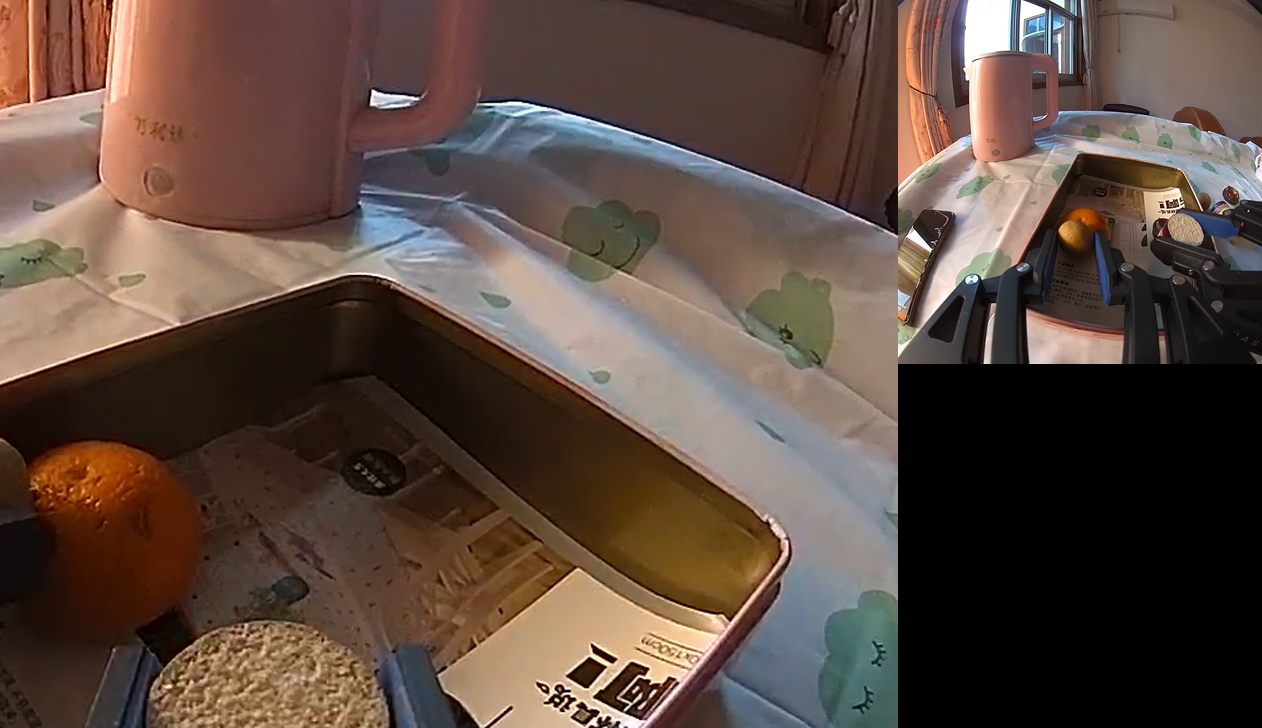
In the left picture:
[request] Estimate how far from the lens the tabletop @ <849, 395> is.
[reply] 12.8 in
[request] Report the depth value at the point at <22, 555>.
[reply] 5.0 in
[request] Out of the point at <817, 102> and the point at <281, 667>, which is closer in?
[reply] the point at <281, 667>
